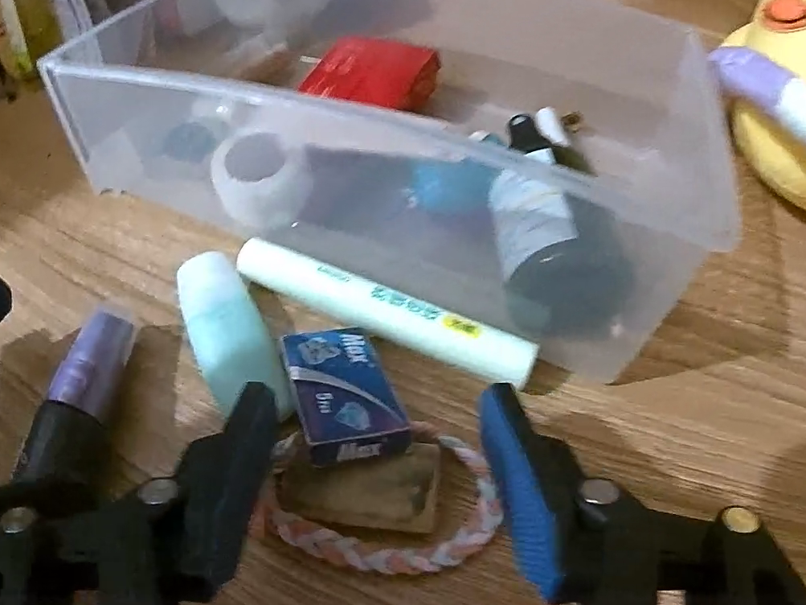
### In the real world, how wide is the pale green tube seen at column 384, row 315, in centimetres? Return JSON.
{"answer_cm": 1.5}

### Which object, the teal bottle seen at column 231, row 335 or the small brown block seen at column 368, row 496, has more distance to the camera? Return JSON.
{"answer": "teal bottle"}

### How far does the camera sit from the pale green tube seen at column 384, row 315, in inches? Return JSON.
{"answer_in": 6.1}

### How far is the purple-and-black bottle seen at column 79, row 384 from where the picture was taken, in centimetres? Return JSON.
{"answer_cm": 13.0}

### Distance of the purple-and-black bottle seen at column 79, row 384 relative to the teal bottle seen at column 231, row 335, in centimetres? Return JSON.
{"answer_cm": 5.2}

